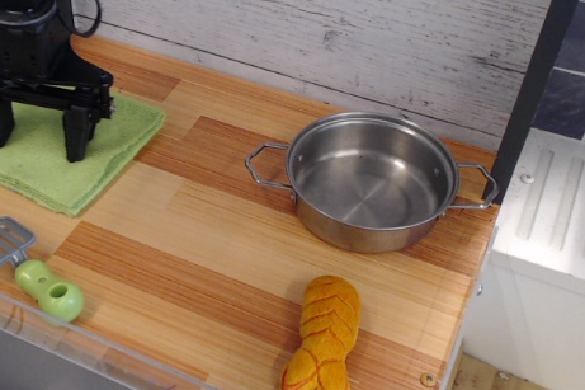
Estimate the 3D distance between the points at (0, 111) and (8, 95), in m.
0.02
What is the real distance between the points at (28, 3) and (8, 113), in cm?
11.0
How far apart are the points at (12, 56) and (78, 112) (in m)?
0.05
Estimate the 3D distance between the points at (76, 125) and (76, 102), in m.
0.01
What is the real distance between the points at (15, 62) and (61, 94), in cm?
3.7
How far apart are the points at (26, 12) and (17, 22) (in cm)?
0.8
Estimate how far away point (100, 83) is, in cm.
45.7
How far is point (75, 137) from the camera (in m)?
0.48
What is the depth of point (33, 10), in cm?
41.9
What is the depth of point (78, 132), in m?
0.48
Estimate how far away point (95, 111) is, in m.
0.47
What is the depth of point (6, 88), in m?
0.48
